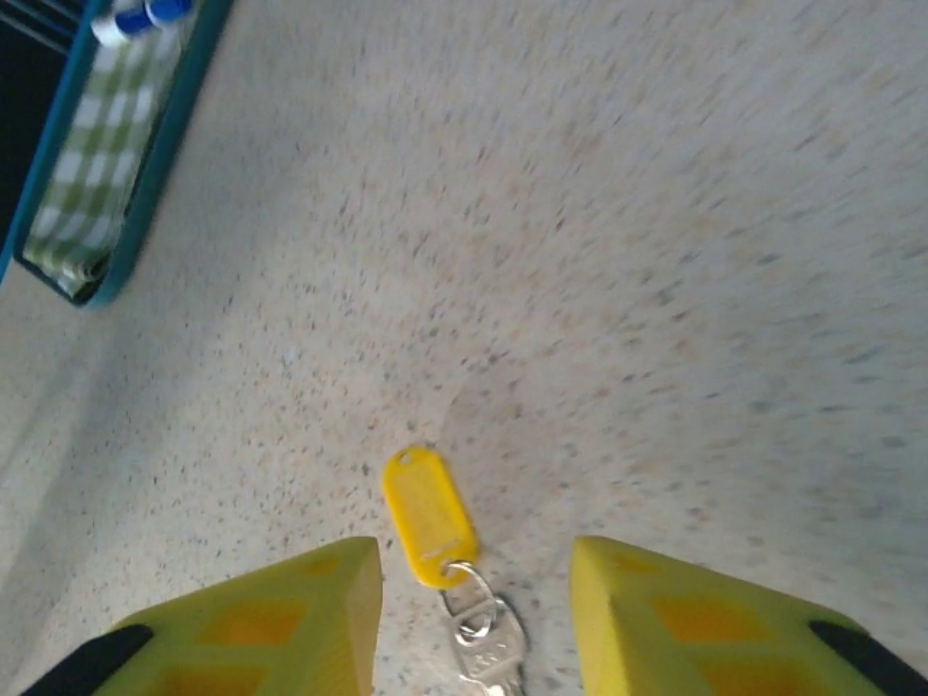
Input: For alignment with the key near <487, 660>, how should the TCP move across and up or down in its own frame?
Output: right by 0.5 centimeters / down by 8.5 centimeters
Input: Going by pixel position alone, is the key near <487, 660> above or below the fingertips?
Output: below
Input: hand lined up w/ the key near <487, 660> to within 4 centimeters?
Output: nope
